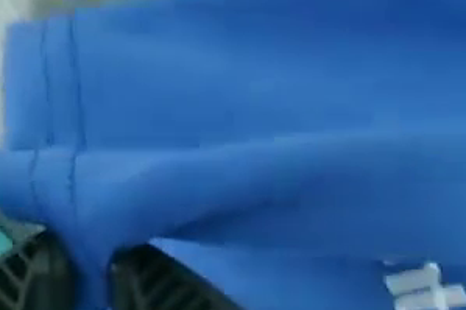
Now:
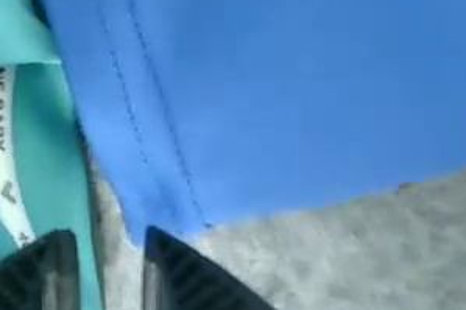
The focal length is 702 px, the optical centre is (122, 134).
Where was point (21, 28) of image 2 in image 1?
out of view
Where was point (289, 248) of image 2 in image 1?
out of view
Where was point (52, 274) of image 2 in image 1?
on the gripper
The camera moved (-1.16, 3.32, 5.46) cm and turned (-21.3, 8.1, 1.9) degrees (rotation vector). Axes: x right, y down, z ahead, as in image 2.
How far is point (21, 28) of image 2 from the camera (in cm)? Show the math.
In image 1: out of view, so can't triangulate
Depth ≈ 15.4 cm
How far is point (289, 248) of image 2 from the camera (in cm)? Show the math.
In image 1: out of view, so can't triangulate
Depth ≈ 19.9 cm
